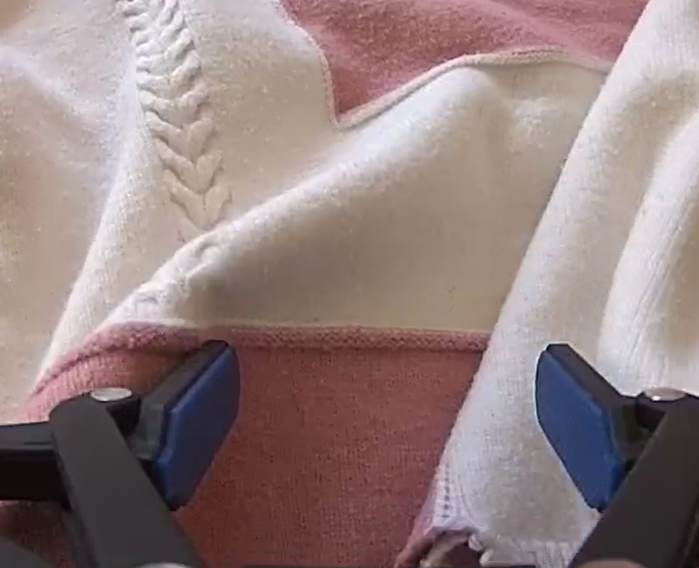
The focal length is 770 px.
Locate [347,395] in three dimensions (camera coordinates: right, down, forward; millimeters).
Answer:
(-1, 27, 186)

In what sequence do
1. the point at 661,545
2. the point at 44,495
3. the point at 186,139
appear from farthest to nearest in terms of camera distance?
the point at 186,139 → the point at 44,495 → the point at 661,545

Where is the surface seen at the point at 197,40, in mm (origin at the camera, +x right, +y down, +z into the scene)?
(-48, -74, 224)

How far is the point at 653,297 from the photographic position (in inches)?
6.35

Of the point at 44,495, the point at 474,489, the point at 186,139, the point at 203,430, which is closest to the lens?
the point at 44,495

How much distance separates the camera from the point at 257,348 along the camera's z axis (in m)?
0.183

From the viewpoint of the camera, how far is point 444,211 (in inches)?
8.43

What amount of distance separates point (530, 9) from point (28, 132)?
0.632 feet

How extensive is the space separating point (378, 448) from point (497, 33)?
153 millimetres

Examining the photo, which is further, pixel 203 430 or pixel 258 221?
pixel 258 221

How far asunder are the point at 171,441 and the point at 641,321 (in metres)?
0.105

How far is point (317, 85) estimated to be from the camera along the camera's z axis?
237 mm

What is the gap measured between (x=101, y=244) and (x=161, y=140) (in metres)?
0.036

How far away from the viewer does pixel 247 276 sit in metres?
0.178

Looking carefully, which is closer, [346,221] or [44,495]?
[44,495]

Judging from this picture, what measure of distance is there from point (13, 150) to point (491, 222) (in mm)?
140

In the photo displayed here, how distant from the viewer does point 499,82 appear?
9.65 inches

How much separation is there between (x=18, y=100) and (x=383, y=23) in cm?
12.7

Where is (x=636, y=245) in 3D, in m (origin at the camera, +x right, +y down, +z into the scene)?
(0.068, -0.008, 0.172)

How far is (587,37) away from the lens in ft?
0.915

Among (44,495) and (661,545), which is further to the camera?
(44,495)

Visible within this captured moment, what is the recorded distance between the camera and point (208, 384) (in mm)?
128

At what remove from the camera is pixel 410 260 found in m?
0.204
